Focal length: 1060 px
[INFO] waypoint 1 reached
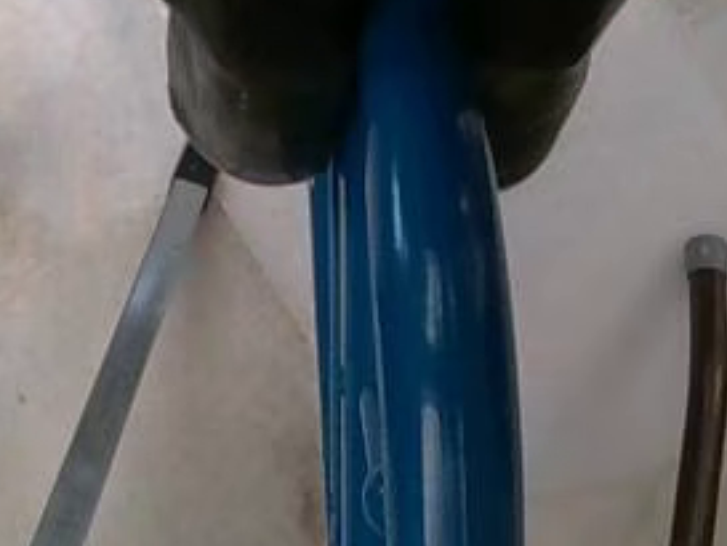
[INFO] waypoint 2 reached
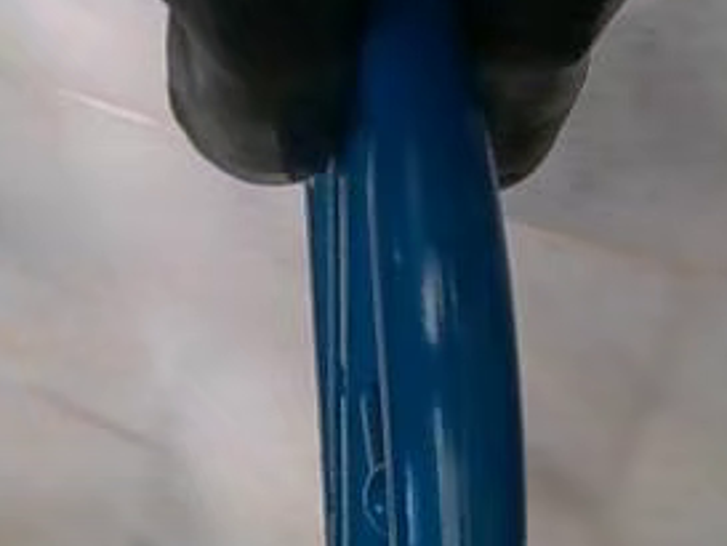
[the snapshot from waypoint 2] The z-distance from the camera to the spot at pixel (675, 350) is twenty-five inches.
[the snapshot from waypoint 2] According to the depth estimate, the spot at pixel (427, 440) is three inches from the camera.
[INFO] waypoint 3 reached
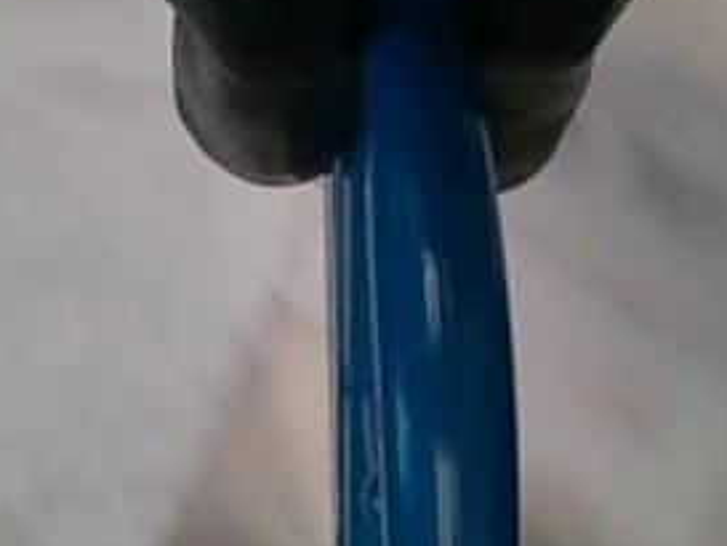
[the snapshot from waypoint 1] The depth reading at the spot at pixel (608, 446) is twenty-five inches.
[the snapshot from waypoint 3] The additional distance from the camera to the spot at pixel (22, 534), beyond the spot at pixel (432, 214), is twenty-four inches.
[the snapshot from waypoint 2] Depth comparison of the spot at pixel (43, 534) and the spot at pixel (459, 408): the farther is the spot at pixel (43, 534).
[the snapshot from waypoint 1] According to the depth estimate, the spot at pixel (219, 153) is four inches from the camera.
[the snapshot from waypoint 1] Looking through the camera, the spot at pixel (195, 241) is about twenty-four inches away.
